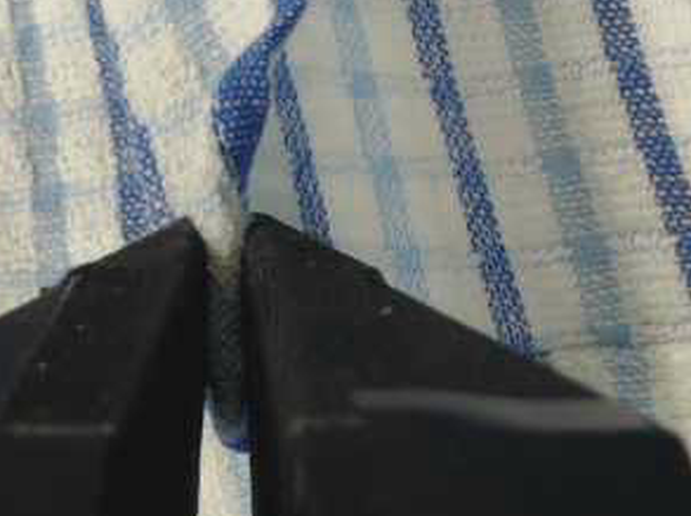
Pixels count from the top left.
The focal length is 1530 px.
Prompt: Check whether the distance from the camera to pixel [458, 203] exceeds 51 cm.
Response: No

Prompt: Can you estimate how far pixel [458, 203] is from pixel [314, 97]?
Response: Around 2.5 cm

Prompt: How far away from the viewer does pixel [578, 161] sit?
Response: Around 21.3 cm

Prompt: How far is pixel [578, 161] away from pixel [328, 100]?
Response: Around 3.5 cm

